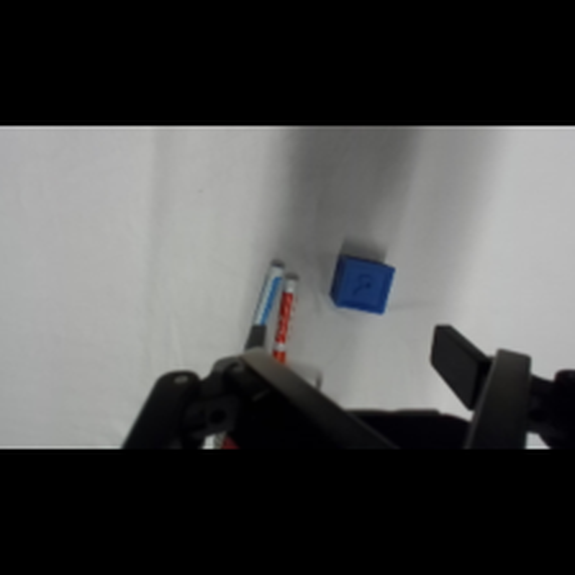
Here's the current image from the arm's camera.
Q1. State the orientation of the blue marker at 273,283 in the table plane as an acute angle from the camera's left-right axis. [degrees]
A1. 69°.

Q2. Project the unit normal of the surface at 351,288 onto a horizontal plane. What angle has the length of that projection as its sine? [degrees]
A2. 3°.

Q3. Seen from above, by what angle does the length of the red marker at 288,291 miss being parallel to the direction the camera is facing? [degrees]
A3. 6°.

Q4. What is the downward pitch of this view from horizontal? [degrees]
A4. 80°.

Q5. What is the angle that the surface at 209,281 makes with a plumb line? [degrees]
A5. 90°.

